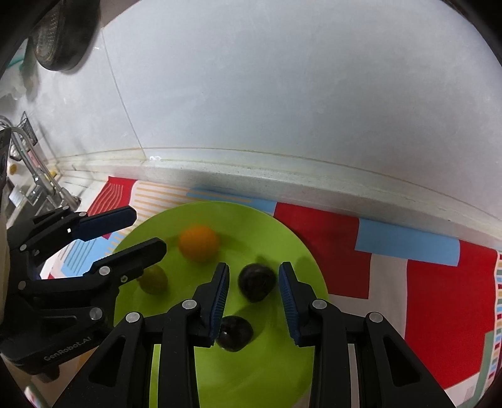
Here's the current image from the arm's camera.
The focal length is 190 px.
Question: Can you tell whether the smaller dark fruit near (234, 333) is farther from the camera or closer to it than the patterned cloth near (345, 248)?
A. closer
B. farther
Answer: A. closer

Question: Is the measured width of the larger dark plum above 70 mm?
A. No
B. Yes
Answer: A. No

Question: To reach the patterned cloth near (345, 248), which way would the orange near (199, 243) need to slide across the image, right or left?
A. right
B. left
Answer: A. right

